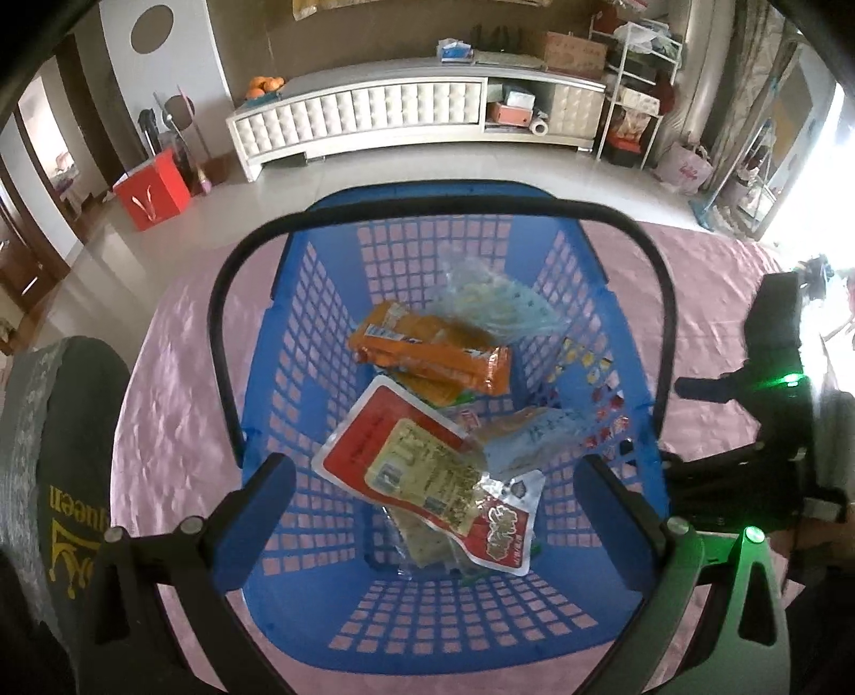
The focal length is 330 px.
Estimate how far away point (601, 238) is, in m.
0.333
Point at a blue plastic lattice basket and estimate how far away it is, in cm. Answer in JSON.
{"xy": [325, 592], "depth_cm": 12.6}
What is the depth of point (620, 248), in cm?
32.6
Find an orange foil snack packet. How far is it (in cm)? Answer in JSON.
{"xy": [396, 339], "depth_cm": 21.1}
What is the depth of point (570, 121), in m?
1.088
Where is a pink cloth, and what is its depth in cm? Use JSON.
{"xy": [173, 464], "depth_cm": 21.6}
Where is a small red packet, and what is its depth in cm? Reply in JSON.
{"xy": [393, 452], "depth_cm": 18.1}
